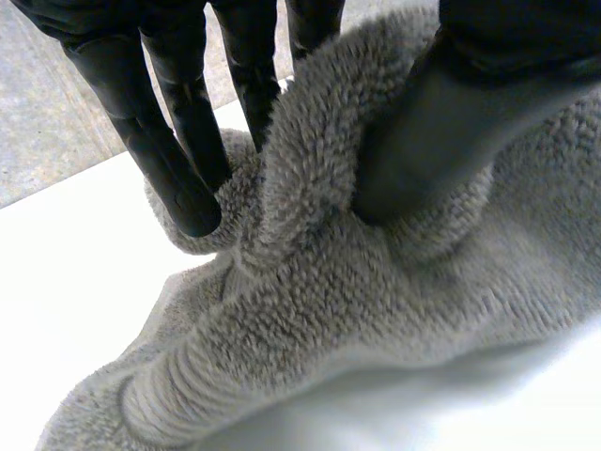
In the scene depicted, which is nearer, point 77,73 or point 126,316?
point 126,316

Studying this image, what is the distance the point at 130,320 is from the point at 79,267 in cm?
13.1

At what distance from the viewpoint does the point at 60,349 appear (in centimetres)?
39.5

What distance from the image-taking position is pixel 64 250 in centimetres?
50.9

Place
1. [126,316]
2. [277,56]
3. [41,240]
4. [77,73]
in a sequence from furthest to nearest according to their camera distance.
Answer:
[277,56]
[77,73]
[41,240]
[126,316]

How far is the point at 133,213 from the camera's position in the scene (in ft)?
1.826

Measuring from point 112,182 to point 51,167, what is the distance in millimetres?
126

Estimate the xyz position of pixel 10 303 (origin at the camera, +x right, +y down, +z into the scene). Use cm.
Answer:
(-35.4, 9.2, 44.4)

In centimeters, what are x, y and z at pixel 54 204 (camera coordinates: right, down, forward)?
(-40.0, -3.9, 59.3)

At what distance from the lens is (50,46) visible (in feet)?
1.943

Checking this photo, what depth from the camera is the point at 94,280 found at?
1.521 ft

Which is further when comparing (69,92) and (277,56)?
(277,56)

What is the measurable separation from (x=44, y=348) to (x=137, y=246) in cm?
15.9

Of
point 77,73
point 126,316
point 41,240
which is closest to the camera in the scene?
point 126,316

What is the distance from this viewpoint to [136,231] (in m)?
0.527

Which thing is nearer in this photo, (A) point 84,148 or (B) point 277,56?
(A) point 84,148

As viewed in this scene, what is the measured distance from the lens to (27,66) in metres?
0.583

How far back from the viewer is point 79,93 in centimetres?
63.6

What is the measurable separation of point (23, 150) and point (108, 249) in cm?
27.8

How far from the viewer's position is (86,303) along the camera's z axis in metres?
0.438

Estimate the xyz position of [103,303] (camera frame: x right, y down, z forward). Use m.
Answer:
(-0.236, 0.089, 0.437)

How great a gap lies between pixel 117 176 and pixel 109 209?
0.093m

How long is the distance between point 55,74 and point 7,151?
0.493ft
